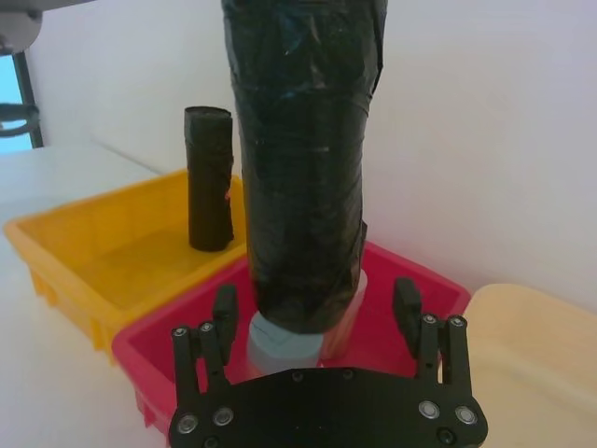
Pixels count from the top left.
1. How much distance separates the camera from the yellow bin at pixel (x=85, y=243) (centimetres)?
38.3 centimetres
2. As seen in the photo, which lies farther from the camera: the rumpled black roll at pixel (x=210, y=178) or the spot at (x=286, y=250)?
The rumpled black roll at pixel (x=210, y=178)
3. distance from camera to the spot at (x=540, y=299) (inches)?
12.8 inches
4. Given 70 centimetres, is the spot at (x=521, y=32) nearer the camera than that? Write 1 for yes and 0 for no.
1
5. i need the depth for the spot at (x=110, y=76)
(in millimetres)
597 millimetres
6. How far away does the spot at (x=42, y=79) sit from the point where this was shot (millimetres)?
720 millimetres
